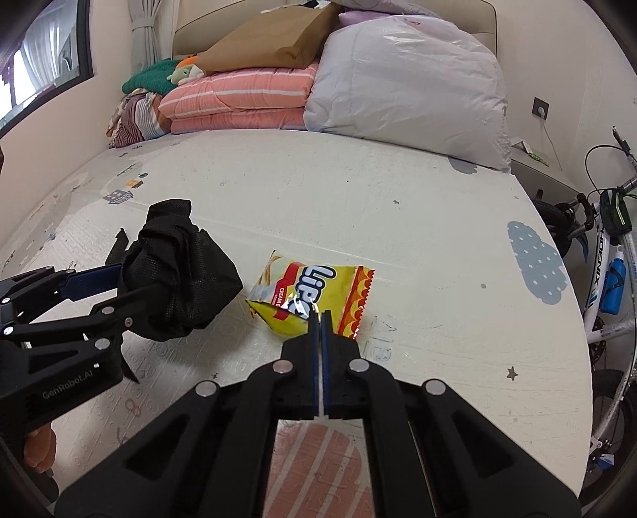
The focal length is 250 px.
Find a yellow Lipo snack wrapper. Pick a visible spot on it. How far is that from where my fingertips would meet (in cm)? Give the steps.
Where the fingertips would meet: pixel (320, 323), depth ≈ 12.9 cm
Yellow Lipo snack wrapper: pixel (290, 288), depth ≈ 14.0 cm
Ahead = object depth - fingertip depth = 14.0 - 12.9 = 1.1 cm
Right of the fingertips ≈ -1.7 cm
Down from the fingertips ≈ -1.8 cm
Distance = √(ahead² + right² + down²) = √(1.1² + (-1.7)² + (-1.8)²) = 2.7 cm
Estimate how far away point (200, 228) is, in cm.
29.6
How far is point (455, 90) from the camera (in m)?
0.359
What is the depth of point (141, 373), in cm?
15.8
